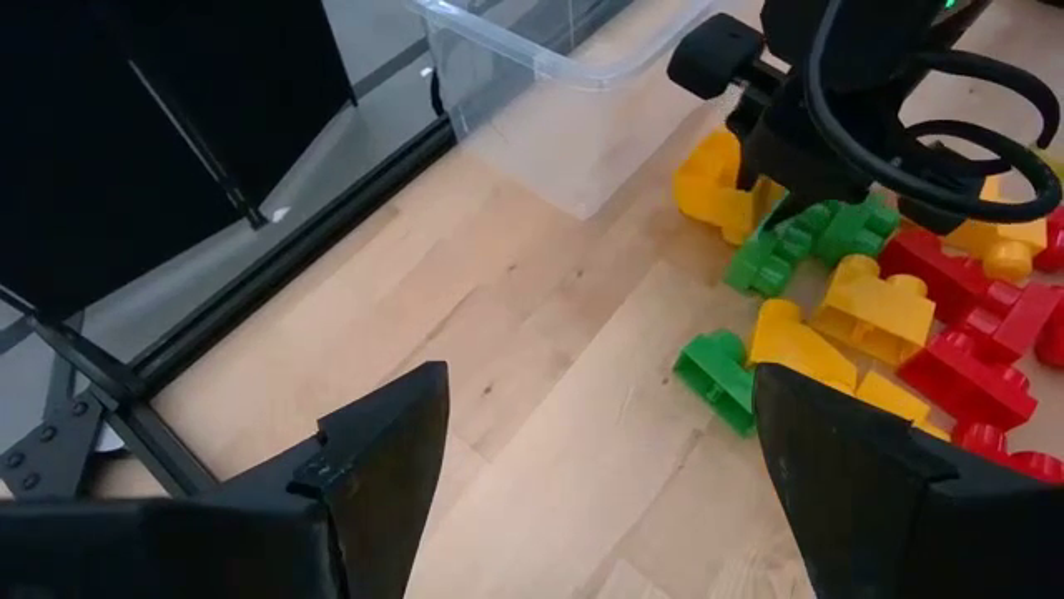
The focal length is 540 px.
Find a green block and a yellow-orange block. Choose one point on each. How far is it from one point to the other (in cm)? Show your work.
Green block: at (710, 371), depth ≈ 32.7 cm
Yellow-orange block: at (873, 313), depth ≈ 34.6 cm
Gap in the image plane ≈ 11.8 cm
Depth gap = 34.6 − 32.7 = 1.9 cm
Straight-line distance = √(gap in the image plane² + depth gap²) = √(11.8² + 1.9²) = 12.0 cm
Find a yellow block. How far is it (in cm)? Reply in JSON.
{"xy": [1006, 247], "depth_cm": 37.2}
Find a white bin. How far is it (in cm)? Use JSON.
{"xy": [562, 102], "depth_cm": 33.2}
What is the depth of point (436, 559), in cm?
30.5
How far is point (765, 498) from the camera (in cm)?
31.7
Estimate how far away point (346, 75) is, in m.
1.79
